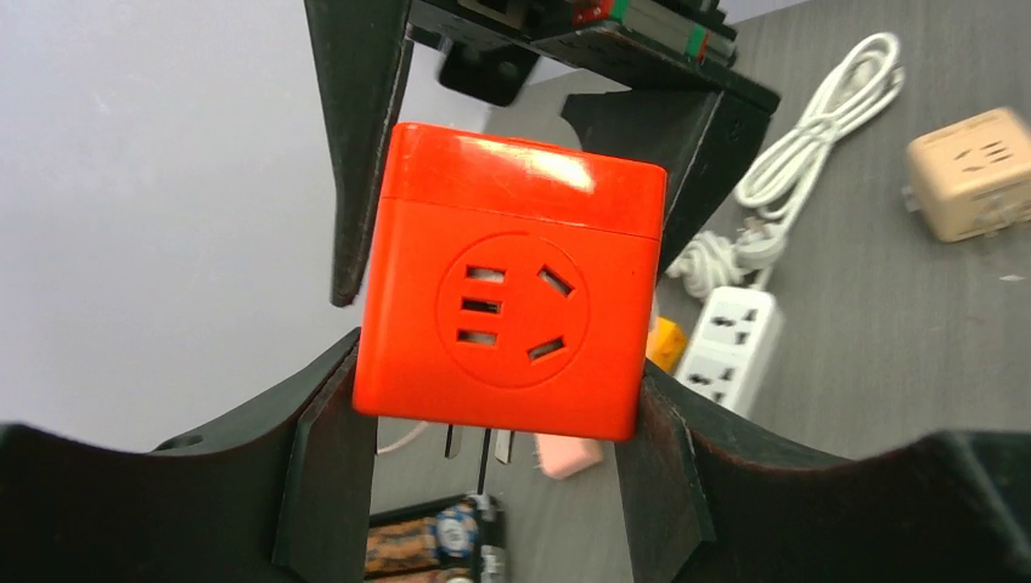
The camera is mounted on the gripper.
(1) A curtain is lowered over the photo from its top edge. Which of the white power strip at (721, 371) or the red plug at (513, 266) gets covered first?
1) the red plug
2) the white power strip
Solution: 1
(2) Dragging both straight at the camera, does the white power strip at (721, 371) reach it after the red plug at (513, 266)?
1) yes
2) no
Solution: 1
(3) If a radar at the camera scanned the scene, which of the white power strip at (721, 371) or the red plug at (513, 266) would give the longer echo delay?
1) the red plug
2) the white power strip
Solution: 2
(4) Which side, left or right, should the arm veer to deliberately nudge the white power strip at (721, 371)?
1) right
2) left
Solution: 1
